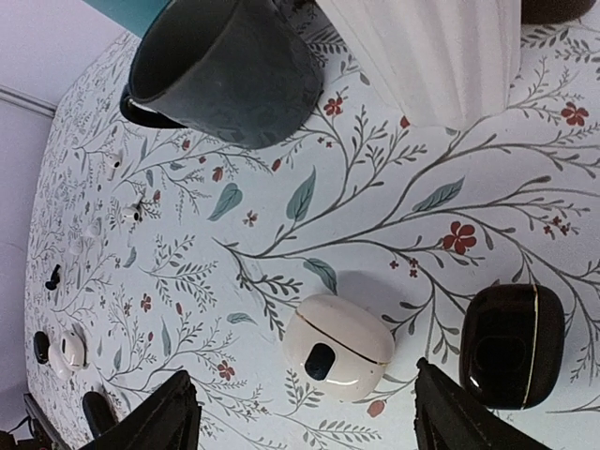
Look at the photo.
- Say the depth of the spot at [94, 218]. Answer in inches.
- ~13 inches.
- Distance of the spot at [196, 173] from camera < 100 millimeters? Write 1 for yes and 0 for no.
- 0
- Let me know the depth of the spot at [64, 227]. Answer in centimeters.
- ~40 centimeters.
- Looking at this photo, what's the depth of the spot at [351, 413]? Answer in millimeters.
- ~147 millimeters.
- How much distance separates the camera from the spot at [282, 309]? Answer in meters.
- ~0.18 meters.
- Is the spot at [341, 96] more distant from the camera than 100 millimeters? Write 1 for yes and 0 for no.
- 1
